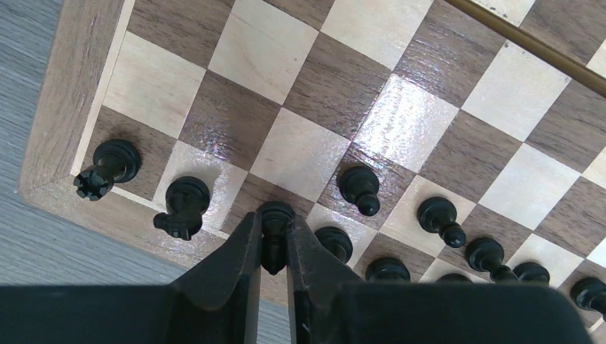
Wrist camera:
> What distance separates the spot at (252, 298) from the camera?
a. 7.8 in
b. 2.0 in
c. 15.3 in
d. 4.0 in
d
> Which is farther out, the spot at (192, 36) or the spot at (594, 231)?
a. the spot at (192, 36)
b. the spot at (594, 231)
b
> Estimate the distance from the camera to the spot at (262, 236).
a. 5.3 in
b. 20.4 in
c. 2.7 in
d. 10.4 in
a
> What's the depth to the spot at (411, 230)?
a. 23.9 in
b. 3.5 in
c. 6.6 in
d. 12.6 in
c
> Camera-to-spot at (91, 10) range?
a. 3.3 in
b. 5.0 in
b
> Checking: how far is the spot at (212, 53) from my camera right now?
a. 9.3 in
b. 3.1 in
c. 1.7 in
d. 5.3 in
d
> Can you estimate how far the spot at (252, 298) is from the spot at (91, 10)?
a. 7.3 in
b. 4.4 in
b
